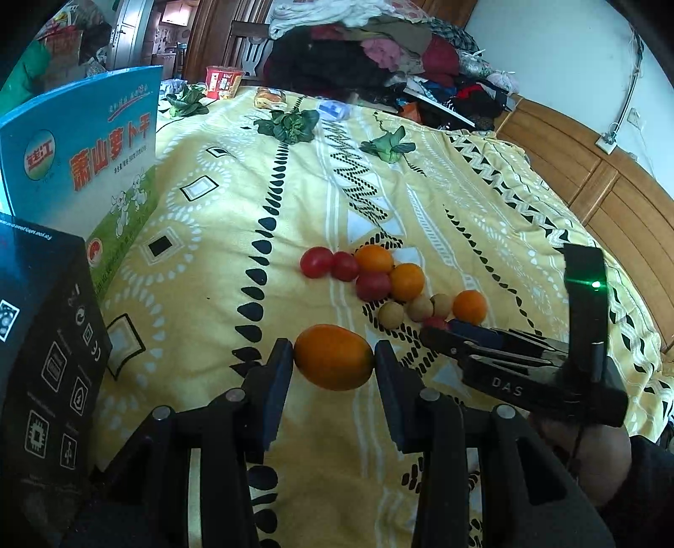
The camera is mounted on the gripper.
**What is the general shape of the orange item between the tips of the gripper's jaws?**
Oval.

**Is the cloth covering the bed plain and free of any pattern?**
No, it is patterned.

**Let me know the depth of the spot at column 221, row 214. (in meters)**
0.226

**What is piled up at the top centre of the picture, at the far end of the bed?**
A heap of clothes and fabrics.

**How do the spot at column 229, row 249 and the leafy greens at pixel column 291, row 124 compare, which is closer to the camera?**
spot at column 229, row 249

